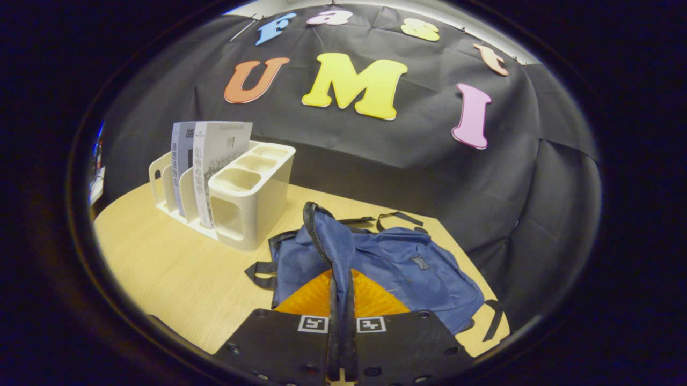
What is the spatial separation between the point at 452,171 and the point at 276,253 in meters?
0.659

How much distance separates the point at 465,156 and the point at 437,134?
148 millimetres

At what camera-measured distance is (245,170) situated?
1.111ft

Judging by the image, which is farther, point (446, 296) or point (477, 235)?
point (477, 235)

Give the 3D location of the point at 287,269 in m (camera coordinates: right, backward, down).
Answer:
(-0.086, -0.265, 0.112)

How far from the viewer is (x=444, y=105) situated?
44.9cm

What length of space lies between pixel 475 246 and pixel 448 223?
23.0cm

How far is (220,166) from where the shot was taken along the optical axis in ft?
1.054

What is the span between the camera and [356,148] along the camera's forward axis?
0.589m

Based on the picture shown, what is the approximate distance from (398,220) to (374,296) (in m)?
0.555

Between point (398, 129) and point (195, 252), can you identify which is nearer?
point (195, 252)

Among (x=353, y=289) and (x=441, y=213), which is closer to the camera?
(x=353, y=289)

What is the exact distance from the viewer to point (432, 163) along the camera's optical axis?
1.840ft

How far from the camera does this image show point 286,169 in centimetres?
40.5

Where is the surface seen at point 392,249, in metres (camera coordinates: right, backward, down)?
(0.117, -0.372, 0.100)

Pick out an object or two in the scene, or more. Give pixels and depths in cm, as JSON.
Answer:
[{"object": "soft blue bag", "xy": [386, 262], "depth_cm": 33.0}]

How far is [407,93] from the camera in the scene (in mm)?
471

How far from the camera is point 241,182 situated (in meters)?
0.348
